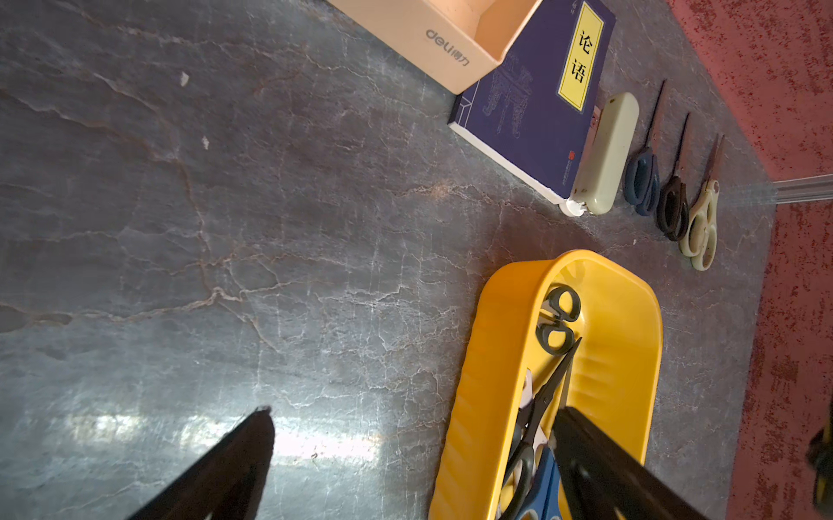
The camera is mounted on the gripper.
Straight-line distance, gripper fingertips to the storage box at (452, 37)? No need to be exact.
19 cm
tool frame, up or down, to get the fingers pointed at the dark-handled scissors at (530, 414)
down
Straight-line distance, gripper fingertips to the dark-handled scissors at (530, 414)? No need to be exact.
20 cm
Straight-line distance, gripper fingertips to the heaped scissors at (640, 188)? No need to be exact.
37 cm
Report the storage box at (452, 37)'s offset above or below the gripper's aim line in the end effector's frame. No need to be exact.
12 cm up
